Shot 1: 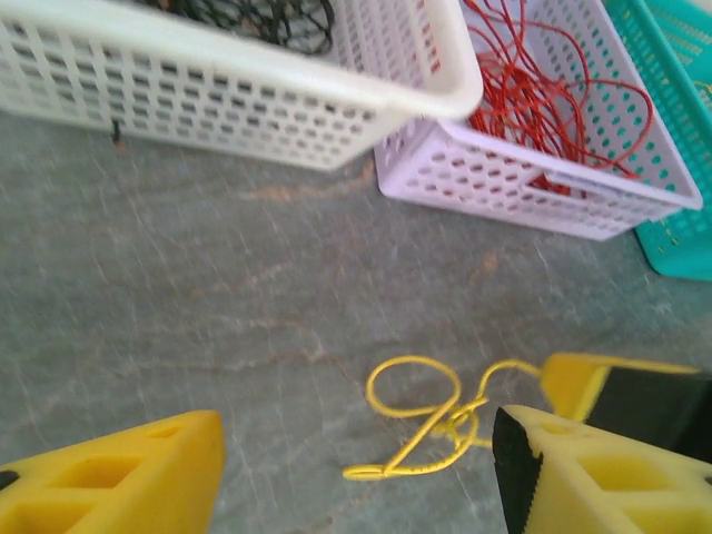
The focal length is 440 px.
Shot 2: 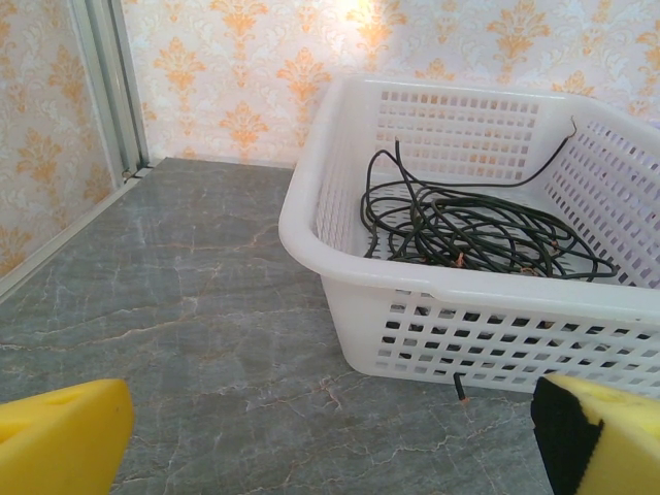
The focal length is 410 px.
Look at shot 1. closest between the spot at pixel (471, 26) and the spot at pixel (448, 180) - The spot at pixel (448, 180)
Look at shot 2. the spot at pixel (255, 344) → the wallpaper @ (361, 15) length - 35 centimeters
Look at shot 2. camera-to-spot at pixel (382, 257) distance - 31 centimeters
